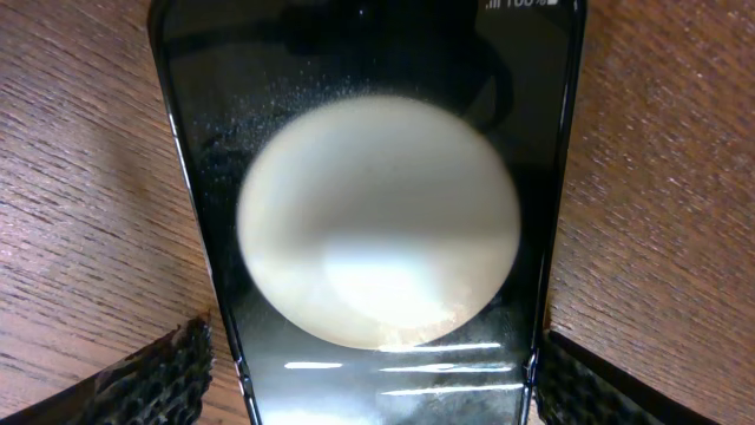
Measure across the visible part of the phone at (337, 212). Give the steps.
Actual span ≈ 7.8 cm
Edge pixels: (196, 212), (557, 212)
Apparent span = 557 - 196 = 361 px
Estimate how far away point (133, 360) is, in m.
0.07
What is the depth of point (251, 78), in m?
0.07
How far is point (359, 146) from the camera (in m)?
0.08
